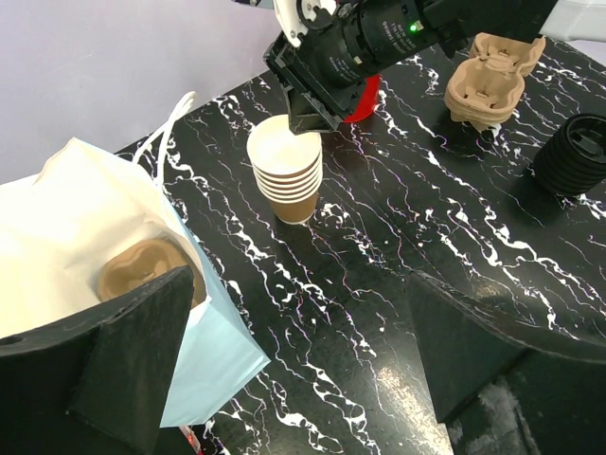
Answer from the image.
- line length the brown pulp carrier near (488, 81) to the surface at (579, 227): 270mm
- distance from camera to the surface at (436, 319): 115mm
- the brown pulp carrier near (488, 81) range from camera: 603mm
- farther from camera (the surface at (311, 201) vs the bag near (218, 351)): the surface at (311, 201)
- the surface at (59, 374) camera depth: 68mm
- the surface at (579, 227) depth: 531mm
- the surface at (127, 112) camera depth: 605mm
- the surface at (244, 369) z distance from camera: 406mm
